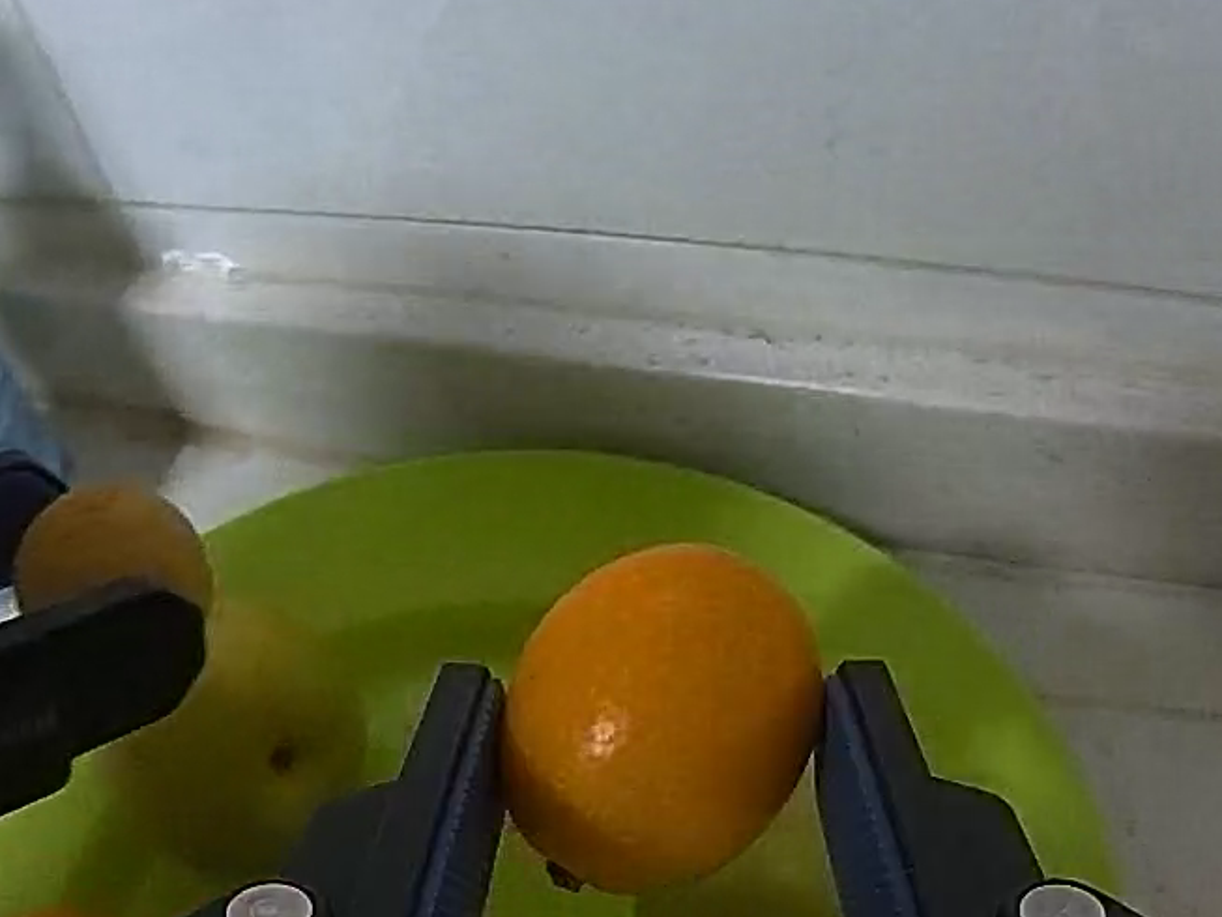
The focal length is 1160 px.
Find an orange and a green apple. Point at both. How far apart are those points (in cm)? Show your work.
Orange: at (659, 730), depth ≈ 10.6 cm
Green apple: at (223, 781), depth ≈ 16.8 cm
Gap in the image plane ≈ 7.6 cm
Depth gap = 16.8 − 10.6 = 6.2 cm
Total distance = √(gap in the image plane² + depth gap²) = √(7.6² + 6.2²) = 9.8 cm
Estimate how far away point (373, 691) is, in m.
0.217
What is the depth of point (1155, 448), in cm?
19.4
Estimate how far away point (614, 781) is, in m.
0.105
